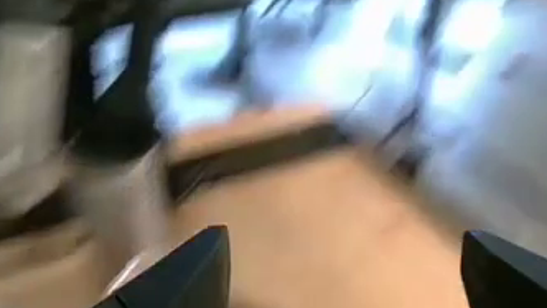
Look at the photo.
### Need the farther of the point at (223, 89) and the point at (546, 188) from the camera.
point at (223, 89)

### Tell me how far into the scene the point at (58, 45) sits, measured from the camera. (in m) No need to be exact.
0.5

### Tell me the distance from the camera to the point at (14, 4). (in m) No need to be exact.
0.5

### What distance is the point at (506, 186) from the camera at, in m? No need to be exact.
2.4

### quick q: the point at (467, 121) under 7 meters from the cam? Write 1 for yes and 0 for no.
1

